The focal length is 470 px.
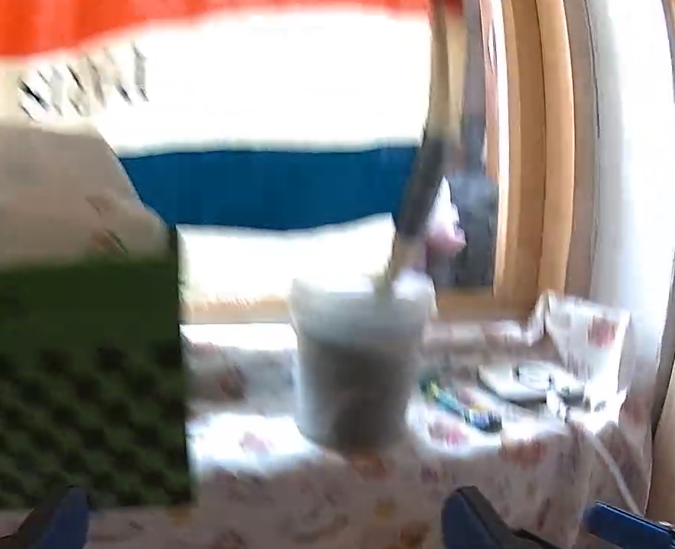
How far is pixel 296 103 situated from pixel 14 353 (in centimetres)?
19.3

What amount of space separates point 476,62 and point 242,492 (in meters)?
0.48

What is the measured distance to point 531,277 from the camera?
482 mm

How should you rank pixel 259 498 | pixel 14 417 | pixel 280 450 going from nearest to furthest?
pixel 14 417, pixel 259 498, pixel 280 450

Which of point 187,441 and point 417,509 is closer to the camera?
point 187,441

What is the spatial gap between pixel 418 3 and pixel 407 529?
0.33 metres

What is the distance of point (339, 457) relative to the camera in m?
0.27

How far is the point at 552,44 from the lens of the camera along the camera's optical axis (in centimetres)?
43.3

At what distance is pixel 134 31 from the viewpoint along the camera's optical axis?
24.0 cm

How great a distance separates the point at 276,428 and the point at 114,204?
179 millimetres

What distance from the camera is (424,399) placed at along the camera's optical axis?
0.36m

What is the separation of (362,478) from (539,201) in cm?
35.3

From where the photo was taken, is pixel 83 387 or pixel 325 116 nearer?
pixel 83 387

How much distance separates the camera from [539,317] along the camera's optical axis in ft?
1.48

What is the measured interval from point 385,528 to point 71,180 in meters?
0.29

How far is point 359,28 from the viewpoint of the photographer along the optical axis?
232mm

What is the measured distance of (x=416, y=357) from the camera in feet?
0.98

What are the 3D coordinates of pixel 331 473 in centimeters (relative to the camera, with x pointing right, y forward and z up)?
(-0.1, 26.2, -11.6)

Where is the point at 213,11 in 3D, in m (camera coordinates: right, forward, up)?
(-0.061, 0.229, 0.150)

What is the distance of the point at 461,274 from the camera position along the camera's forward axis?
0.53 meters

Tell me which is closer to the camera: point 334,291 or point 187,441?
point 187,441

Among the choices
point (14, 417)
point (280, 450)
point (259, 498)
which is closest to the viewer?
point (14, 417)

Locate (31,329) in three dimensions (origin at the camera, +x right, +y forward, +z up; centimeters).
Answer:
(-12.9, 16.9, -1.9)
